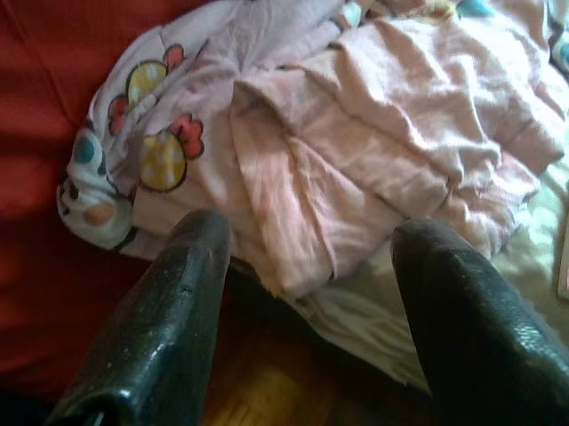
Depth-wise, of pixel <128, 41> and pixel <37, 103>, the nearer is pixel <37, 103>.
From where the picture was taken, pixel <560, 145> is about thirty-five centimetres away.
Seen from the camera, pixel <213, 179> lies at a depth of thirty-seven centimetres.
